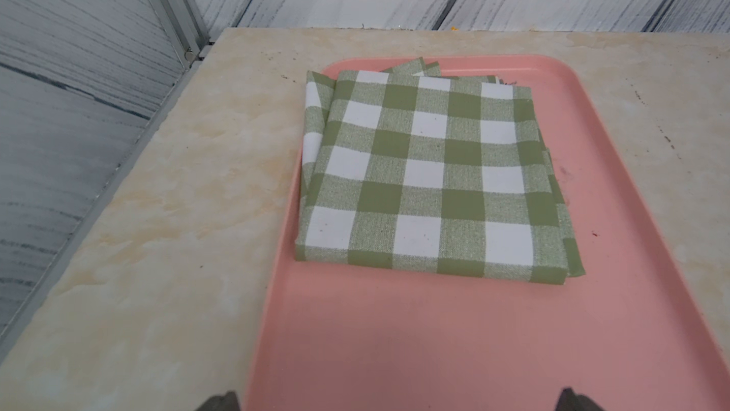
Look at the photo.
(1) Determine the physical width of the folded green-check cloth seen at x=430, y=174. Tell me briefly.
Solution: Something like 15.7 cm.
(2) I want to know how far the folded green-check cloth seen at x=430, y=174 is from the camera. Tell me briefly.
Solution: Estimated at 21.1 cm.
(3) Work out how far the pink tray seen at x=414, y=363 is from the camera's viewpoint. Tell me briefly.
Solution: I'd estimate 16.7 cm.
